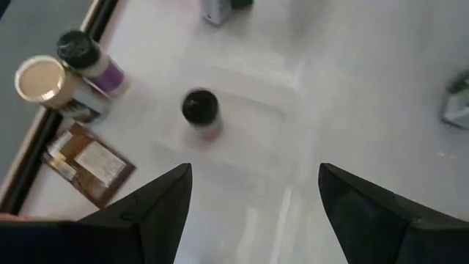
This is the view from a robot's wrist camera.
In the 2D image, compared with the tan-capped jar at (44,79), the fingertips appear lower.
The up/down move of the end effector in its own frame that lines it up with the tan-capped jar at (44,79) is 0.020 metres up.
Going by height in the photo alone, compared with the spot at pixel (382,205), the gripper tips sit higher.
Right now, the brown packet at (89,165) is 0.341 metres from the gripper tips.
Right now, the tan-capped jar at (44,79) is 0.308 metres from the gripper tips.
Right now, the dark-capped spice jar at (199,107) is 0.182 metres from the gripper tips.
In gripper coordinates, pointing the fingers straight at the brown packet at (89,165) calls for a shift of 0.234 metres left and 0.111 metres down.
